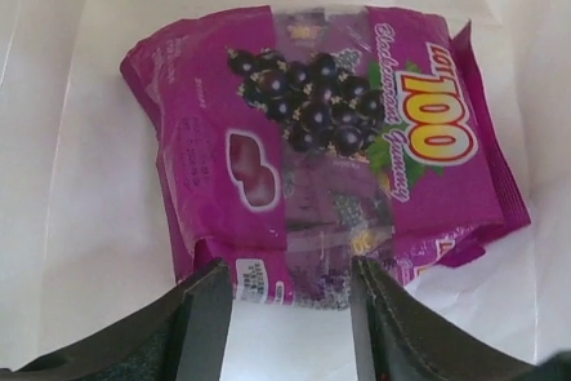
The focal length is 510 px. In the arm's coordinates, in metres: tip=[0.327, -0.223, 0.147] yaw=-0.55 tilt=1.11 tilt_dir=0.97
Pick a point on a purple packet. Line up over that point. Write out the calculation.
Purple packet: at (328, 136)
Going straight down, the gripper lands at: (277, 286)
Error right in the picture ≈ 0.022 m
Error up in the picture ≈ 0.069 m
Picture right, in the arm's axes = (cos(yaw), sin(yaw)) = (cos(-0.55), sin(-0.55)) = (0.853, -0.523)
Picture up, in the arm's axes = (-sin(yaw), cos(yaw)) = (0.523, 0.853)
Move = error right × picture right + error up × picture up = 0.022 × (0.853, -0.523) + 0.069 × (0.523, 0.853) = (0.055, 0.047) m
Target = tip + move = (0.327, -0.223) + (0.055, 0.047) = (0.382, -0.176) m
Distance to move = √(0.055² + 0.047²) = 0.072 m
Lined up already (within 0.02 m)? 0.072 ≥ 0.02, so no
